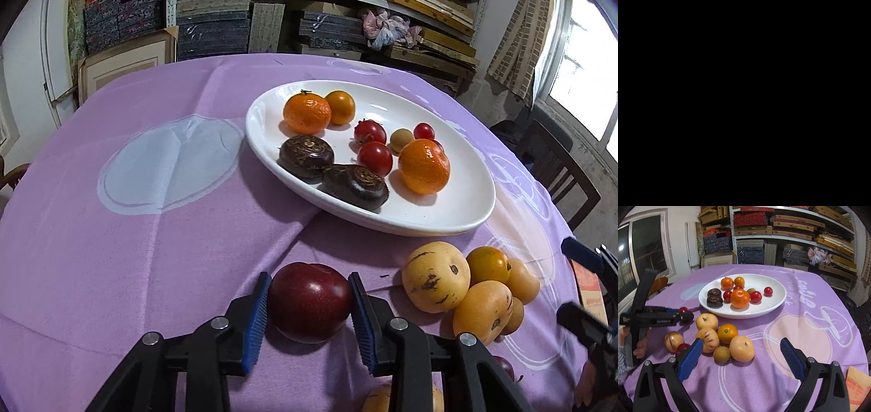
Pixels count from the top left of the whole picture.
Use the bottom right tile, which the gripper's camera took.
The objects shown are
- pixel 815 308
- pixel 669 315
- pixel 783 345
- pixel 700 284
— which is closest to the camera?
pixel 783 345

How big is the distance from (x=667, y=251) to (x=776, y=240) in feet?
5.22

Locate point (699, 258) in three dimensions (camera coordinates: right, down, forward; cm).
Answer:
(-77.2, -88.7, 146.1)

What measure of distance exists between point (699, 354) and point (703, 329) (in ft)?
0.23

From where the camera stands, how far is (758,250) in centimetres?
122.3

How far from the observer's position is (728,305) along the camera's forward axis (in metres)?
0.27

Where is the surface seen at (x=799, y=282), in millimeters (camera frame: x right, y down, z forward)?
(239, -115, 381)

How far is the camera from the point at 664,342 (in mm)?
174

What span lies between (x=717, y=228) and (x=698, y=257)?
0.64m

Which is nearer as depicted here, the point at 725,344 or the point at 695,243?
the point at 725,344

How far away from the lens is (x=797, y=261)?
3.576ft

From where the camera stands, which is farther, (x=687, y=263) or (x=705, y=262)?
(x=705, y=262)

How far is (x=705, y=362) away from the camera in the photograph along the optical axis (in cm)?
14.6

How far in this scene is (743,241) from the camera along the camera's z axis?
1211mm

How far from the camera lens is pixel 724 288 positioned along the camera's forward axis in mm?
331

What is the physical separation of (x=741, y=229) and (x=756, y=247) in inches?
13.62

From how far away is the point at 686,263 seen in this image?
1272 millimetres
